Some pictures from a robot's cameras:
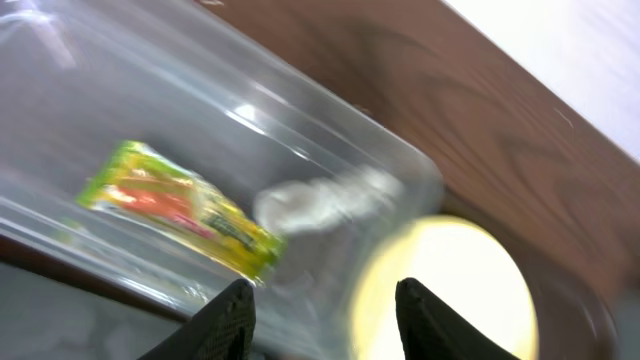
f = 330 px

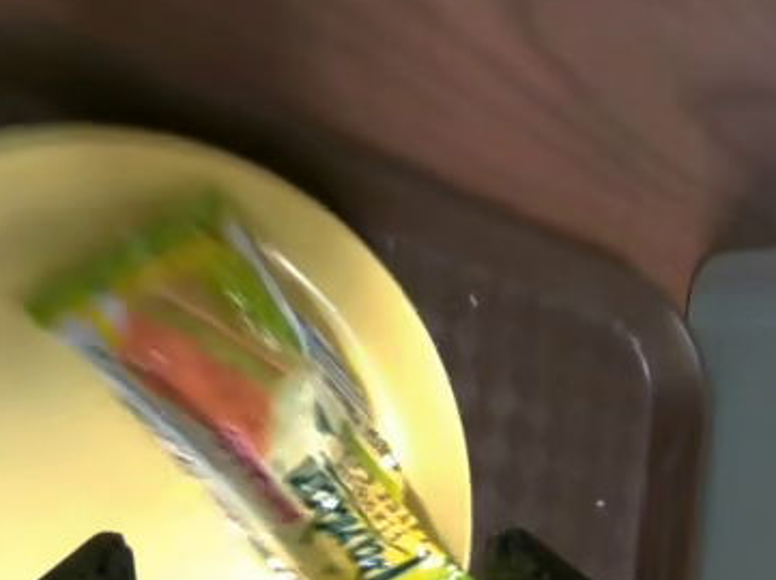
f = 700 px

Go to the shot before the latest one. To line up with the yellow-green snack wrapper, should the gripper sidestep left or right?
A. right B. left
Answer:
B. left
